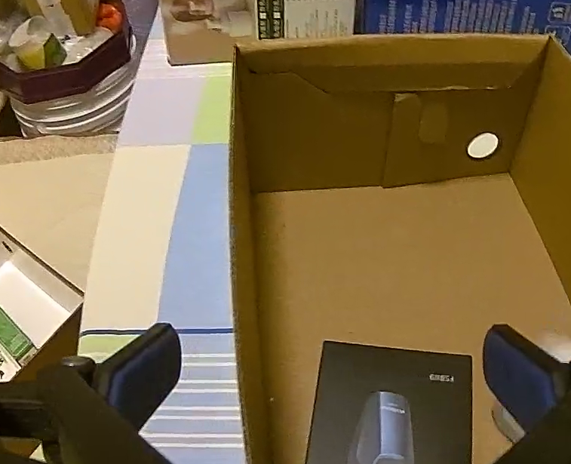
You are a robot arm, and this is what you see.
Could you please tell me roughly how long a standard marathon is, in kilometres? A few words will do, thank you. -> About 42.2 kilometres
depth of the cardboard box at x=425, y=201
Report lengths in centimetres. Reply in plain English. -> Maybe 40.4 cm.
In this photo, does the spot at x=23, y=286 lie less than 40 cm from the point the shot was taken from? -> nope
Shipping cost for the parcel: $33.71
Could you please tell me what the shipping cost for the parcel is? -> The shipping cost for the parcel is $33.71.
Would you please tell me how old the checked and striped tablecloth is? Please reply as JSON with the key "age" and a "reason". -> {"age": null, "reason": "I'm sorry, the tablecloth's age can't be told from a photo."}
Quick one: the spot at x=348, y=218 or the spot at x=446, y=436, which is farther out from the camera? Reply in plain English. -> That would be the spot at x=348, y=218.
In this picture, how far from the camera is the spot at x=391, y=424? Report lengths in centimetres. Reply in plain English. -> Depth: 25.3 cm.
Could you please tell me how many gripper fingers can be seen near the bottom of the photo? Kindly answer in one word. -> Two
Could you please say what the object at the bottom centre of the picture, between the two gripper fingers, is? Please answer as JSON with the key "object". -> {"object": "black box with a picture of a device on it"}
